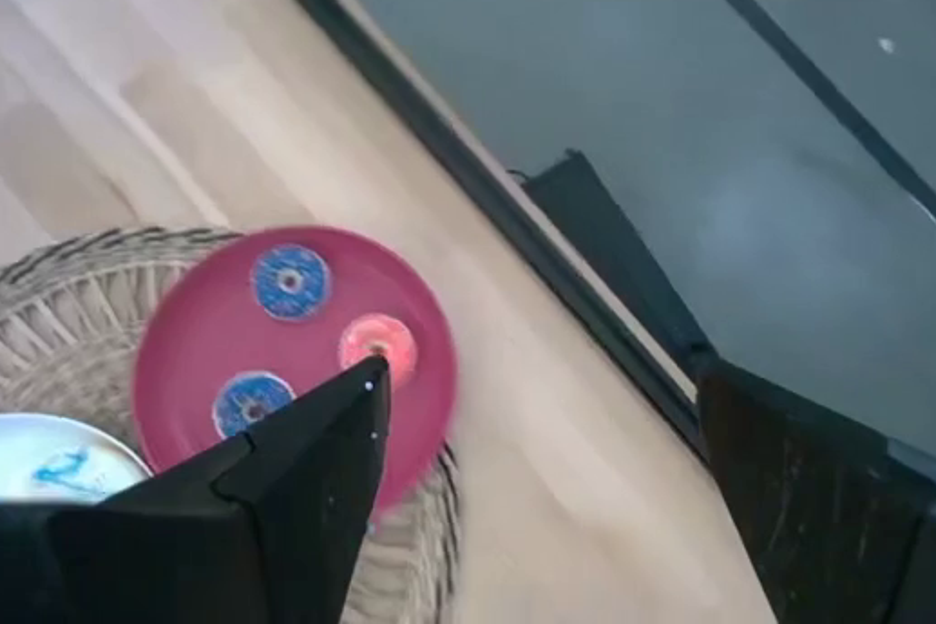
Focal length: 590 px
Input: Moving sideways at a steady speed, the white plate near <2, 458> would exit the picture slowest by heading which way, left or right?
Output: right
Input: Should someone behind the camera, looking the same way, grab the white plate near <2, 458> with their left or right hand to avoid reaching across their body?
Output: left
